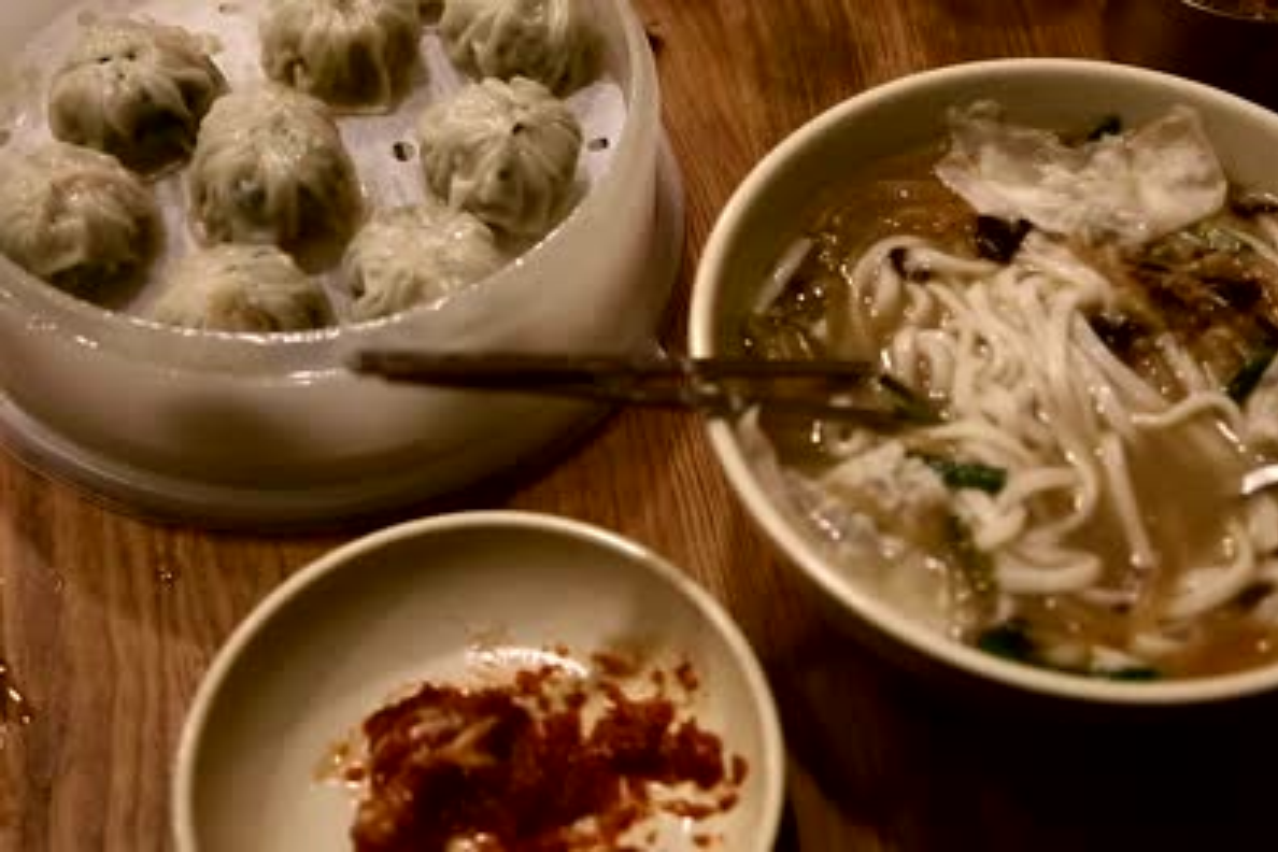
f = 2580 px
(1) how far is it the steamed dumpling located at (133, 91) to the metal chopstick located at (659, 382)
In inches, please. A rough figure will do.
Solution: About 9 inches.
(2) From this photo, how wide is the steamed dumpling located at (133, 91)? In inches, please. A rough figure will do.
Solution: About 2 inches.
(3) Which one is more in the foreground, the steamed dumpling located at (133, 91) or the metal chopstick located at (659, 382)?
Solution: The metal chopstick.
